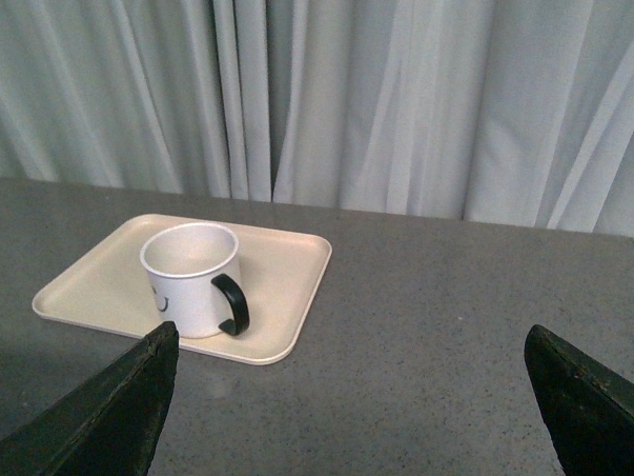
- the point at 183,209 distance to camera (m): 0.678
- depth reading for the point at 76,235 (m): 0.609
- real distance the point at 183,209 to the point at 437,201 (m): 0.401
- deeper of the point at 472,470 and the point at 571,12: point at 571,12
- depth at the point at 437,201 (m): 0.633
